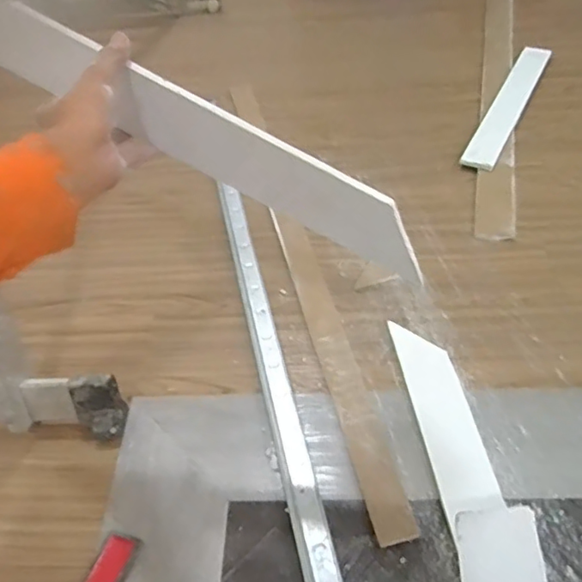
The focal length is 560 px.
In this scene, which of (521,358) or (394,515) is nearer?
(394,515)

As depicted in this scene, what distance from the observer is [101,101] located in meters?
0.44

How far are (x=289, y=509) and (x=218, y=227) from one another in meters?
0.57

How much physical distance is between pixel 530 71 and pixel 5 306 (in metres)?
1.25

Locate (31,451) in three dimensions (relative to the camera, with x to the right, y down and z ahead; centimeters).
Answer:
(-35.4, 21.8, 76.9)

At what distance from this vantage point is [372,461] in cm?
70.3

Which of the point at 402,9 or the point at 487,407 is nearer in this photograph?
the point at 487,407

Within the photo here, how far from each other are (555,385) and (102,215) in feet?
2.90

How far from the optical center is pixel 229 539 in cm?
67.0

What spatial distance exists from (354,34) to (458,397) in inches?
48.93

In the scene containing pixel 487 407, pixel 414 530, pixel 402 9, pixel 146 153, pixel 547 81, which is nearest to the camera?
pixel 146 153

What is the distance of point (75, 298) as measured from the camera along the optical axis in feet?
3.21

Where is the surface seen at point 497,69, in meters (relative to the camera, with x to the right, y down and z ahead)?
(0.506, -0.542, 1.383)

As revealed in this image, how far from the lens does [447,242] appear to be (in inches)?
39.61

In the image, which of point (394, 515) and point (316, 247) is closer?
point (394, 515)

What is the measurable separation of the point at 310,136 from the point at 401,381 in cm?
64.1

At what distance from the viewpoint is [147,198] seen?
1.17 metres

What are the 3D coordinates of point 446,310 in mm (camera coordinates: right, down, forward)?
(243, 30, 879)

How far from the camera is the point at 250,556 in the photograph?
25.93 inches

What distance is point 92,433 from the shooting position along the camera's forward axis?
0.77m

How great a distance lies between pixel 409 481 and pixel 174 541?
0.30 m

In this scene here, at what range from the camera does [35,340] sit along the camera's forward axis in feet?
2.95

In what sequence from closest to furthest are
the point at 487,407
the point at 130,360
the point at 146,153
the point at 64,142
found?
1. the point at 64,142
2. the point at 146,153
3. the point at 487,407
4. the point at 130,360
